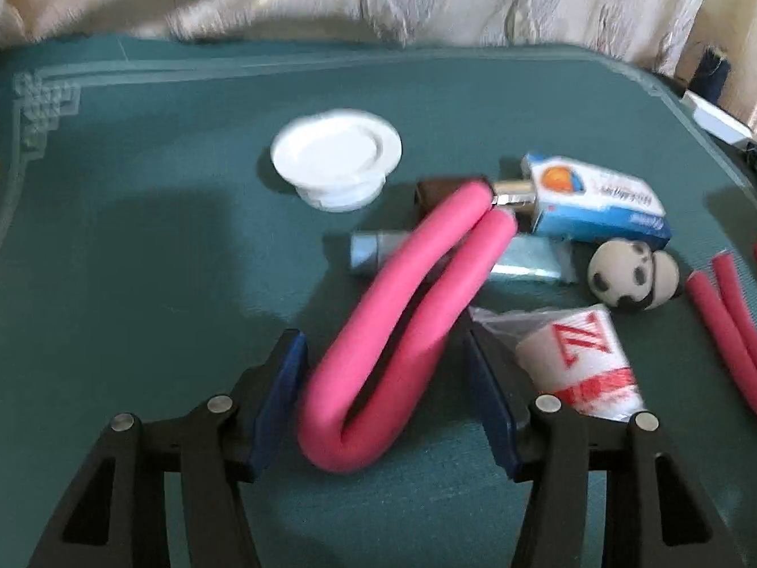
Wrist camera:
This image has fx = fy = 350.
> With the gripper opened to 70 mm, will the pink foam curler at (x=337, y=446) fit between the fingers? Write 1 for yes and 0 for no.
1
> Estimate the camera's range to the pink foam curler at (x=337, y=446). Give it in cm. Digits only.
9.0
